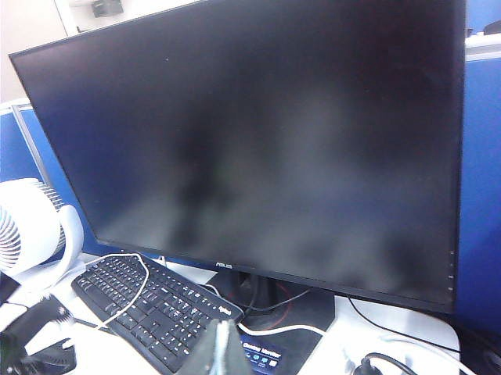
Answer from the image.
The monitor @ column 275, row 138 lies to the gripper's right.
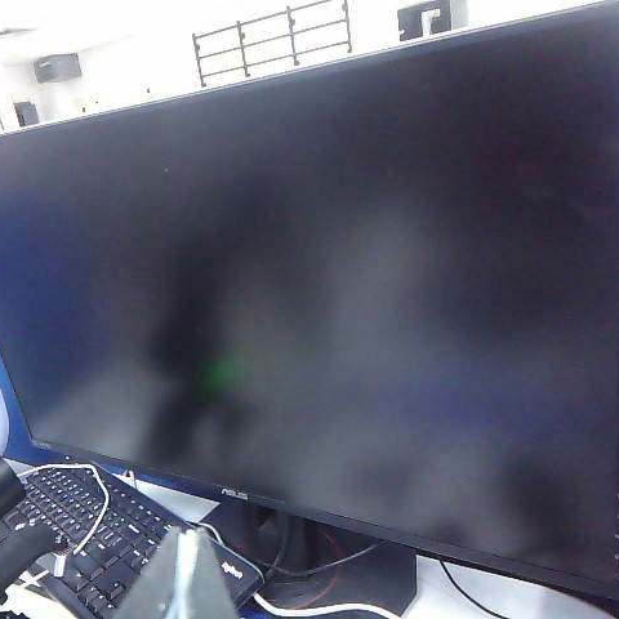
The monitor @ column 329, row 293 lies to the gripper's right.
